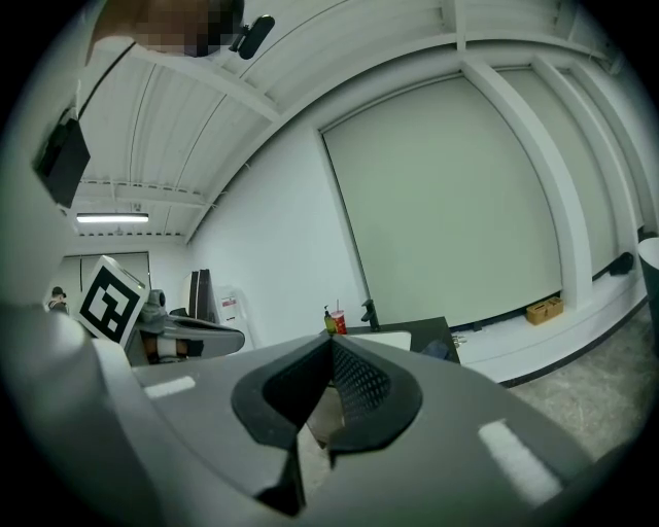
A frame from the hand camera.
**Question:** How far is the point at x=241, y=161 beyond the point at x=377, y=119 as seen from the camera in m?
**Answer:** 0.43 m.

**Question:** Range to the point at x=430, y=179 in m?
**Answer:** 0.92 m.

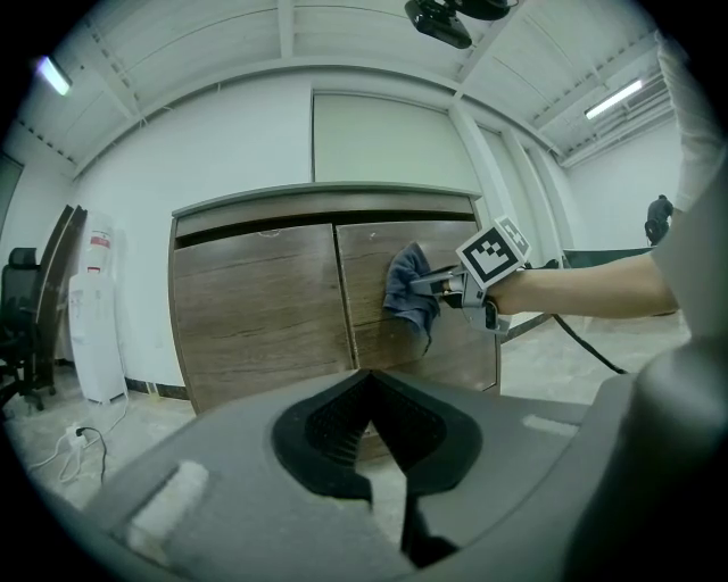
**Question:** How far is the point at x=323, y=304 beyond the point at x=470, y=256 as seen from the camera in m?
**Answer:** 0.11 m.

**Question:** Range to the point at x=323, y=232 in m?
**Answer:** 0.32 m.

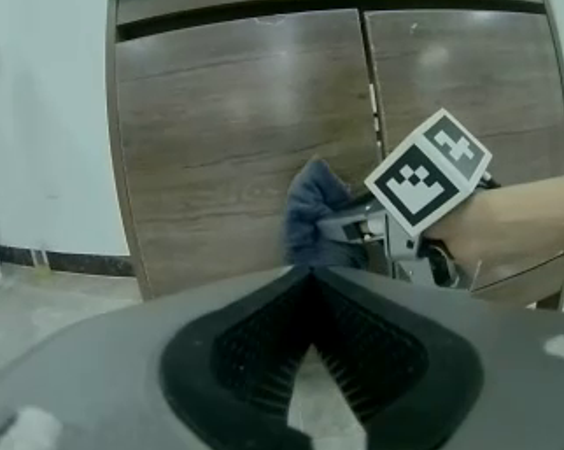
**Question:** How far is the point at x=142, y=49 beyond the point at x=412, y=149 as seen from the camera in m?
**Answer:** 0.11 m.

**Question:** Range to the point at x=235, y=137 in m?
**Answer:** 0.33 m.

